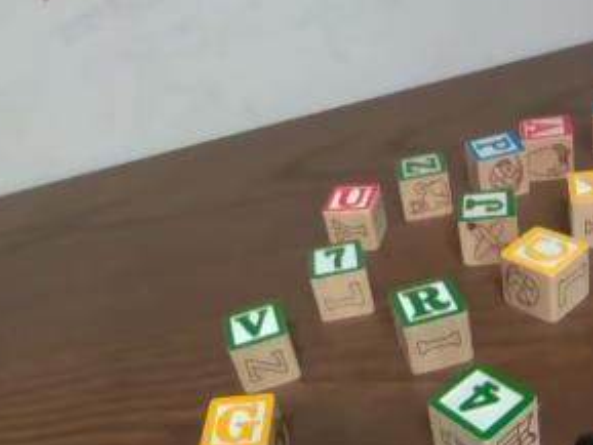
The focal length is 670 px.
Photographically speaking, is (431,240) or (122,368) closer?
(122,368)

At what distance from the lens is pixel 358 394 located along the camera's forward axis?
1.045ft

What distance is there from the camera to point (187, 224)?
1.629 ft

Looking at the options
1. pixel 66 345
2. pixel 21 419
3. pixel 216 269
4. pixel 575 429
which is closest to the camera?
pixel 575 429

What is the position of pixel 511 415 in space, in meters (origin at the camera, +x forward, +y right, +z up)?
(0.254, 0.079, -0.072)

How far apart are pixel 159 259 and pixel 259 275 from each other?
0.087 metres

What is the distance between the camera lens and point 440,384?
0.312 meters

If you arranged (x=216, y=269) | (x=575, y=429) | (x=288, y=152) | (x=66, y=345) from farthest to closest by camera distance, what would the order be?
(x=288, y=152) → (x=216, y=269) → (x=66, y=345) → (x=575, y=429)

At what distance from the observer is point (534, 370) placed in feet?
1.008

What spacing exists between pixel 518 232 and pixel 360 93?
25.5cm

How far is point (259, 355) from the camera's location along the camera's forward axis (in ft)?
1.063

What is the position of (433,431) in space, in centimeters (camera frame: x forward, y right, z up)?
(27.6, 5.5, -8.5)

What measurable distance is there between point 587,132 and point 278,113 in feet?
0.857

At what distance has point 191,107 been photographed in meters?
0.608

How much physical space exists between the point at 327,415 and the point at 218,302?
12.0cm

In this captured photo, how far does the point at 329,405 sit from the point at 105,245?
256mm

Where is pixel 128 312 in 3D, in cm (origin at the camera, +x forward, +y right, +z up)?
(41.8, -10.8, -5.8)

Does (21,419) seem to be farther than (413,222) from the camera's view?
No

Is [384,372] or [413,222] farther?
[413,222]

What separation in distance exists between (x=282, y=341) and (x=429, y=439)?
0.263ft

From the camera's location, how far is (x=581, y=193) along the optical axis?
0.359 m

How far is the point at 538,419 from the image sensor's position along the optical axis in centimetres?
28.5

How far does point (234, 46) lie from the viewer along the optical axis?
581 millimetres
